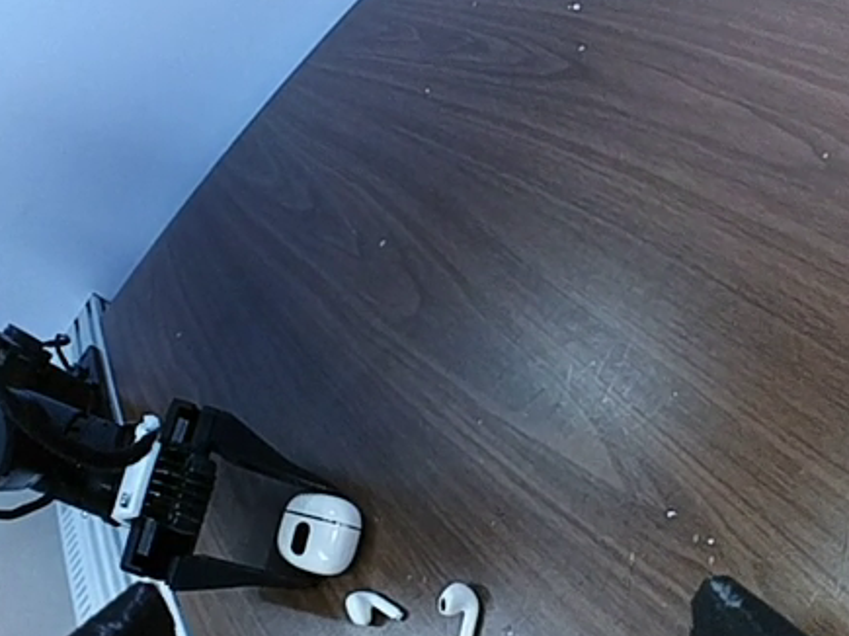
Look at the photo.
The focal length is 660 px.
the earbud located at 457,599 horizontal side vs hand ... right
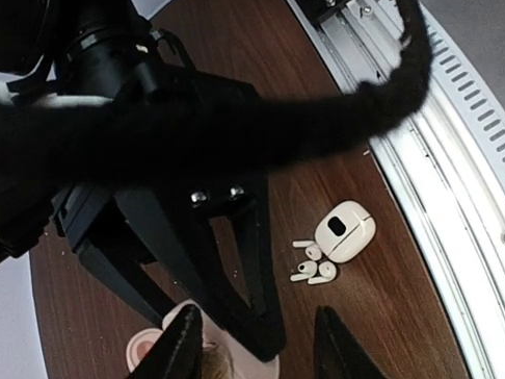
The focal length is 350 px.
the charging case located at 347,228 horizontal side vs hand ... right
